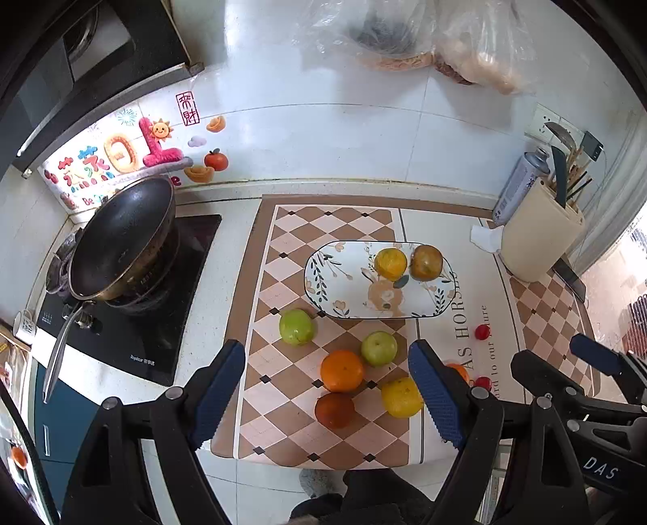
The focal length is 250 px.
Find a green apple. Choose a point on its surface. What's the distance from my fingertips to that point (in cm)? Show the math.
Where the fingertips would meet: at (325, 338), depth: about 13.1 cm
Green apple: at (379, 348), depth: about 33.3 cm
Ahead = object depth - fingertip depth = 33.3 - 13.1 = 20.2 cm
Right of the fingertips: about 7.6 cm
Down from the fingertips: about 7.0 cm
Straight-line distance = sqrt(ahead^2 + right^2 + down^2) = sqrt(20.2^2 + 7.6^2 + 7.0^2) = 22.7 cm
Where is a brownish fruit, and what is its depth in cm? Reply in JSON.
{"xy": [426, 261], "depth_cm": 40.4}
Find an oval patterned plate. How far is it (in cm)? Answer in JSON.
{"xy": [340, 283], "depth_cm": 44.7}
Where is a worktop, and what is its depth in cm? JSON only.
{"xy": [210, 323], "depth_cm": 41.5}
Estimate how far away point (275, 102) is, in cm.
38.7
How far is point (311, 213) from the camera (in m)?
0.554
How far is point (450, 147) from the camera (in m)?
0.446
